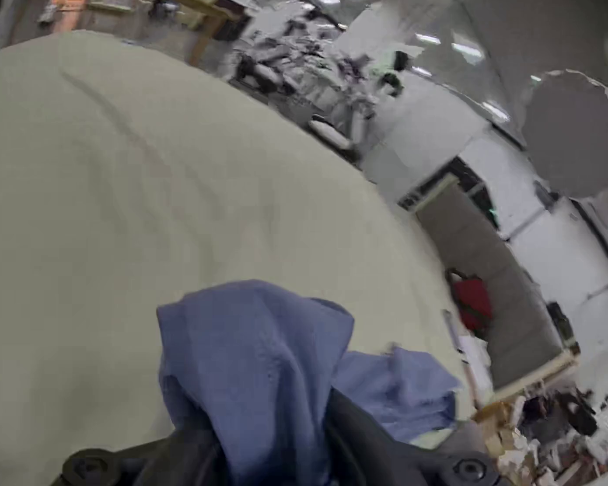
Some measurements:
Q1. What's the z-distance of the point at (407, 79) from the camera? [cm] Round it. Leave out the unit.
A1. 309

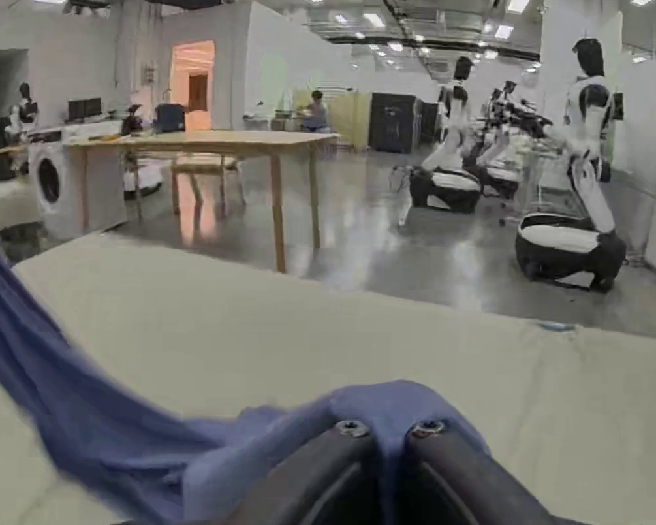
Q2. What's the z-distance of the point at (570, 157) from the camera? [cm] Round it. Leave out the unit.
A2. 181

